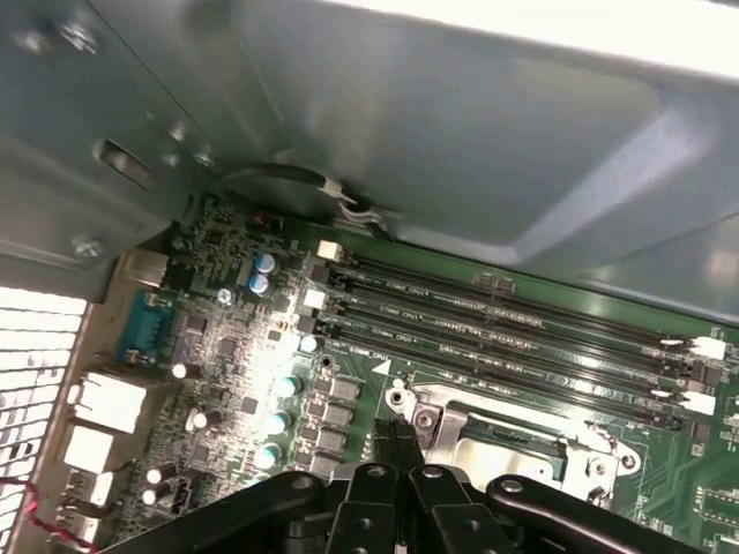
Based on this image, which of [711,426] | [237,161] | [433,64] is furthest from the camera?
[711,426]

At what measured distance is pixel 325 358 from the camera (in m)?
0.195

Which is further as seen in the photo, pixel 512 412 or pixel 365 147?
pixel 512 412

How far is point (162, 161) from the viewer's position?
0.455 feet

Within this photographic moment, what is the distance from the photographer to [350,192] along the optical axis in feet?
0.542

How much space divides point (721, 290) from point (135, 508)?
0.777 ft

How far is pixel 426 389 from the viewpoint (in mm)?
189

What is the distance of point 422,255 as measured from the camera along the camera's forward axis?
0.650 ft

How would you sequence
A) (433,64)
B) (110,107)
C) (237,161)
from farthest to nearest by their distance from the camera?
1. (237,161)
2. (110,107)
3. (433,64)

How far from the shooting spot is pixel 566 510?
0.099 metres

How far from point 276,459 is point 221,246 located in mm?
95

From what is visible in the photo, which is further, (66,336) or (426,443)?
(426,443)

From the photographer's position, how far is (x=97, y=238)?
13.6cm

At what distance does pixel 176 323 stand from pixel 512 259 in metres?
0.146

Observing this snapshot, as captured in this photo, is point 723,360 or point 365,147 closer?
point 365,147

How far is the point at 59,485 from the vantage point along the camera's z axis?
173mm

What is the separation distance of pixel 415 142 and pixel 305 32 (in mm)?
41

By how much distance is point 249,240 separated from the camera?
0.670ft

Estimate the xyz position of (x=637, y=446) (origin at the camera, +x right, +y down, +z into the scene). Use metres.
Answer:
(0.109, 0.065, 0.182)

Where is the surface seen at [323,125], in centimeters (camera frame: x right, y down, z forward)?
(-1.1, -4.1, 11.8)

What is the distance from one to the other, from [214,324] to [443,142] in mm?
135

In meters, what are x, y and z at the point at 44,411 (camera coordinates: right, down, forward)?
(-0.112, 0.044, 0.157)

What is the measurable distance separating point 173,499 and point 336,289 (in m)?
0.106
